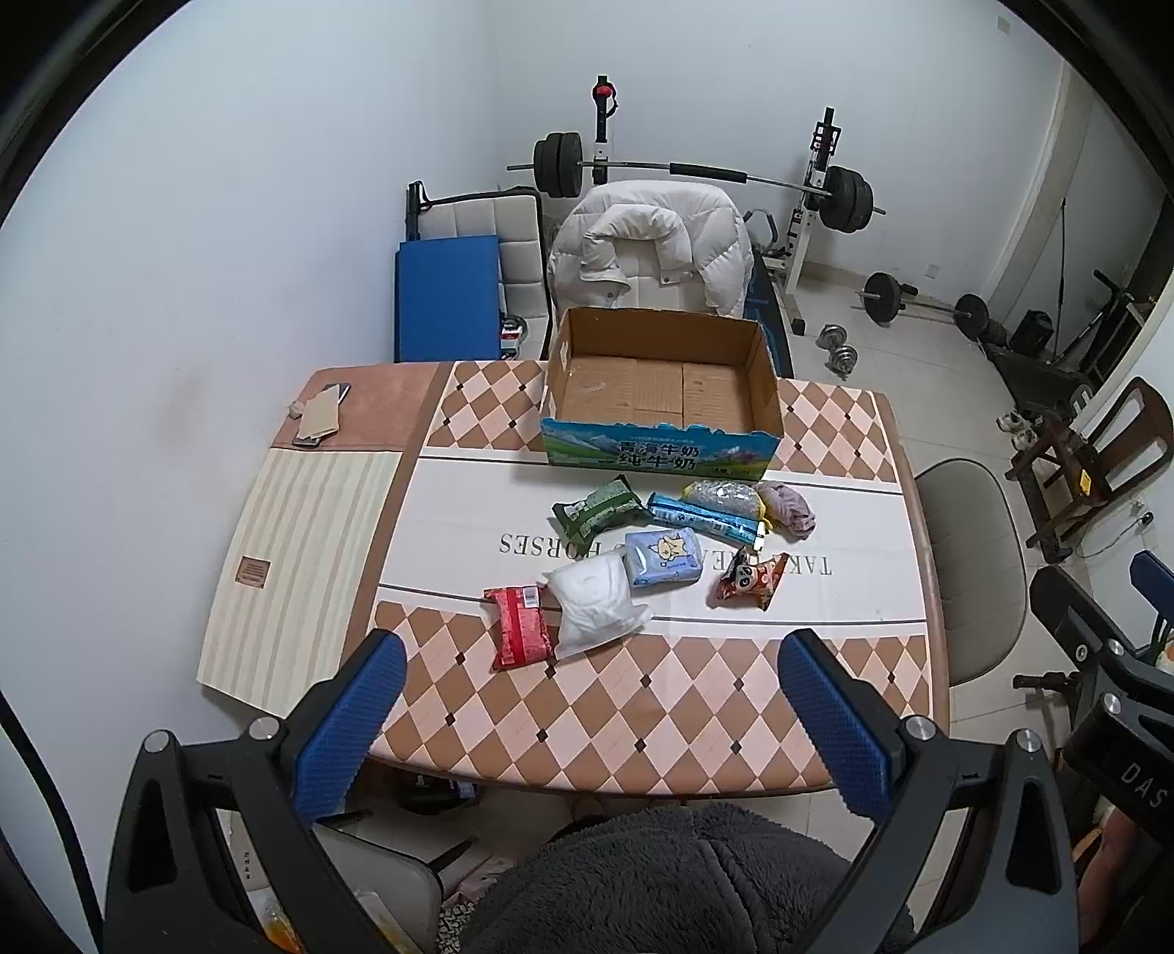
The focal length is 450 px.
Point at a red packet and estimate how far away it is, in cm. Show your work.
Location: (519, 626)
Edges: (514, 586), (524, 665)
Apparent size = sqrt((524 - 514)**2 + (665 - 586)**2) = 80 px
True size ~ 10.0 cm
Depth = focal length * true size / apparent size = 450 * 10.0 / 80 = 56.2 cm
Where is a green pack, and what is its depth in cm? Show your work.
Location: (599, 508)
Edges: (560, 535), (636, 494)
Apparent size = sqrt((636 - 560)**2 + (535 - 494)**2) = 86 px
True size ~ 11.5 cm
Depth = focal length * true size / apparent size = 450 * 11.5 / 86 = 60.2 cm
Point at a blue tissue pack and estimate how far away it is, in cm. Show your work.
Location: (665, 558)
Edges: (626, 562), (703, 553)
Apparent size = sqrt((703 - 626)**2 + (562 - 553)**2) = 78 px
True size ~ 10.2 cm
Depth = focal length * true size / apparent size = 450 * 10.2 / 78 = 58.8 cm
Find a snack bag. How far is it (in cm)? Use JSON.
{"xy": [750, 580], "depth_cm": 52.5}
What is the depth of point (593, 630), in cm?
51.2
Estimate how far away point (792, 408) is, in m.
0.72
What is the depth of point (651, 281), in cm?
121.8
